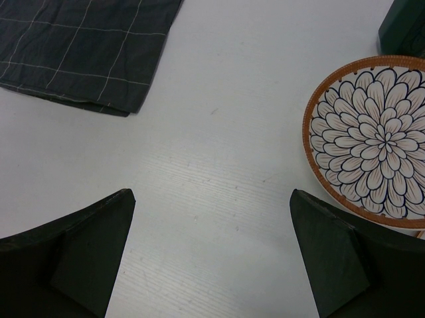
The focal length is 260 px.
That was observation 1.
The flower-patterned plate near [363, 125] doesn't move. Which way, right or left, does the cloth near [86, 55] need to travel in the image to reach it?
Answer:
right
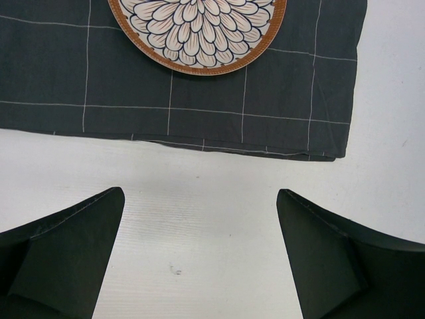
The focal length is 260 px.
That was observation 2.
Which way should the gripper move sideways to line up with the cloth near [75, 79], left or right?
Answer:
left
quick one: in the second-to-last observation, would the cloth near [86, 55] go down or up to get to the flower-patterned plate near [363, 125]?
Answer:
down
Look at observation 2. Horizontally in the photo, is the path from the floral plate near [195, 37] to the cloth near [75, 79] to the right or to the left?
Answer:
left
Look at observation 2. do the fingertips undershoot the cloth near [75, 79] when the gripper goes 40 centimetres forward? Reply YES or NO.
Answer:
NO
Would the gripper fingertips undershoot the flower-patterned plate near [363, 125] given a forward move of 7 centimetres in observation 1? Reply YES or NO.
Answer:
YES
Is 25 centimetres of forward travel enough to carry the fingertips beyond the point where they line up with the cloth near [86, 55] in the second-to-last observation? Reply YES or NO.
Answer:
NO
